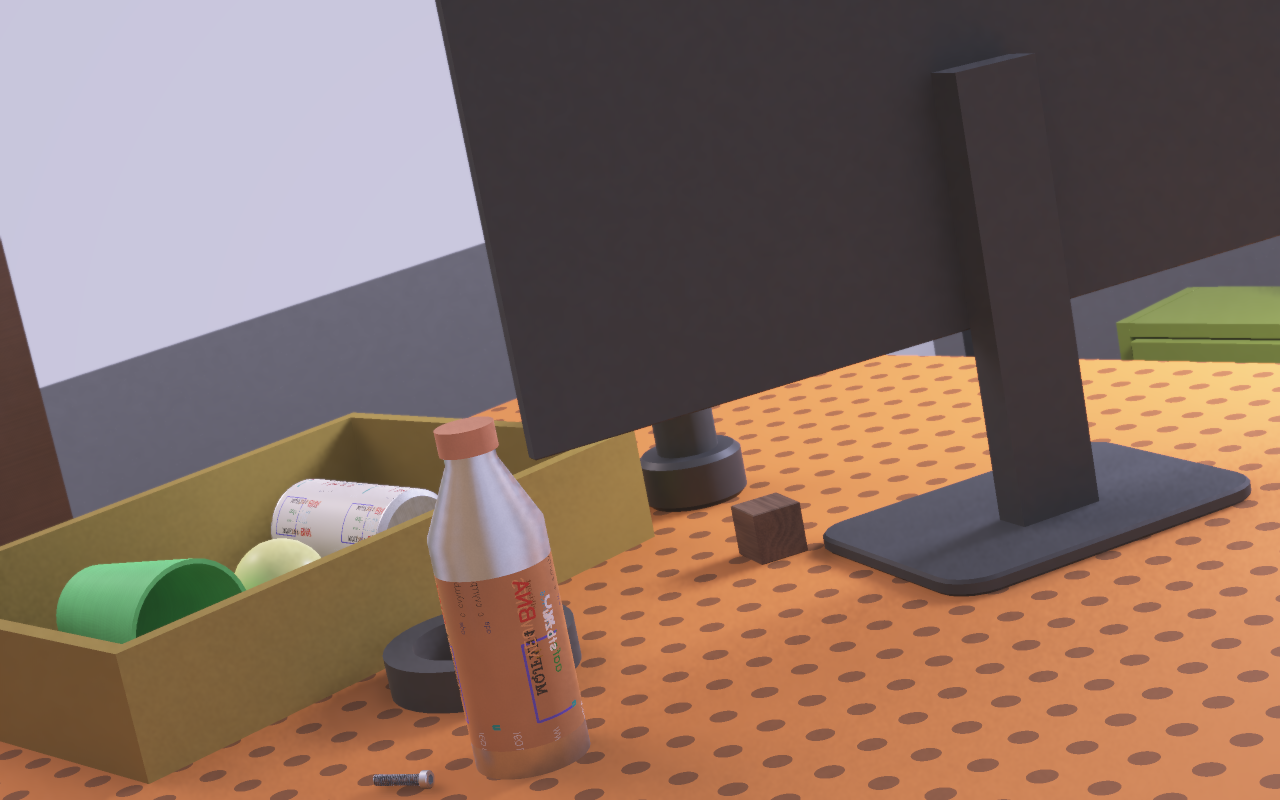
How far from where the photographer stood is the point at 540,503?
1.348m

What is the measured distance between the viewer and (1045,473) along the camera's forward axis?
126.7 cm

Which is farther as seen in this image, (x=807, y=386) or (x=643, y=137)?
(x=807, y=386)

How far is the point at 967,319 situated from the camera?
1261 millimetres

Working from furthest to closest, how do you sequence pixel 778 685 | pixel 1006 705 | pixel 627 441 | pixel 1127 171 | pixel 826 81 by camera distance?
1. pixel 627 441
2. pixel 1127 171
3. pixel 826 81
4. pixel 778 685
5. pixel 1006 705

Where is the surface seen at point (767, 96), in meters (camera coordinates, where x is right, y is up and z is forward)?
(0.070, 0.167, 1.185)

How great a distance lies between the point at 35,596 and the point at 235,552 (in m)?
0.158

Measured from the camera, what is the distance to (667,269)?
1172 millimetres

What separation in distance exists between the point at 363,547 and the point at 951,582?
339mm

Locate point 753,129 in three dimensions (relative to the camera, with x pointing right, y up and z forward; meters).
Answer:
(0.063, 0.149, 1.184)

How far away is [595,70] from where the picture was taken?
3.736 feet

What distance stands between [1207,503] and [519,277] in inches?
16.93

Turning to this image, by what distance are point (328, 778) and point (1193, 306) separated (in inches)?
63.14

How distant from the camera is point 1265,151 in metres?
1.341

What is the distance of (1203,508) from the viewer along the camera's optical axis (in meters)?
1.252

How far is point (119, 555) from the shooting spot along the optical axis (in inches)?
57.71

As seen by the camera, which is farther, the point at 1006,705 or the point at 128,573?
the point at 128,573
